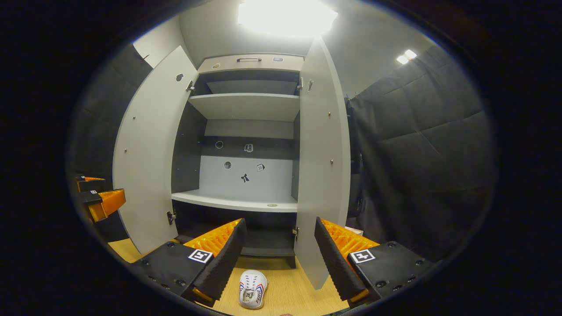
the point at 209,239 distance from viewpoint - 3.4 inches
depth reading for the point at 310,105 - 13.6 inches
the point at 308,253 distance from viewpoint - 10.0 inches
